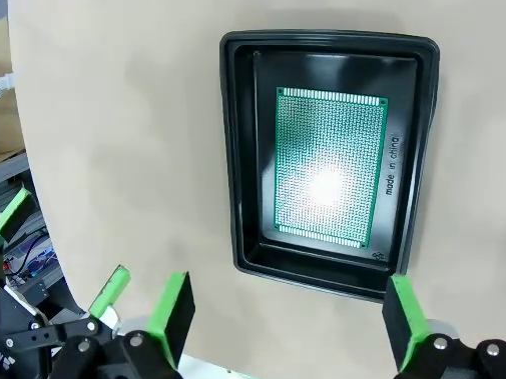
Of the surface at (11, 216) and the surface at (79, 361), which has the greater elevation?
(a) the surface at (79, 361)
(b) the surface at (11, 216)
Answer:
(a)
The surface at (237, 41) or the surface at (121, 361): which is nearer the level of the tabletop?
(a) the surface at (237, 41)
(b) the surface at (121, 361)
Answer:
(a)
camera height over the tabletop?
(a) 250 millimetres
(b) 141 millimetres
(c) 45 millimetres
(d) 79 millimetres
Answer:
(a)
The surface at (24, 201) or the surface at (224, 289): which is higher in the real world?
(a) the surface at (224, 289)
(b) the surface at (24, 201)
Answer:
(b)
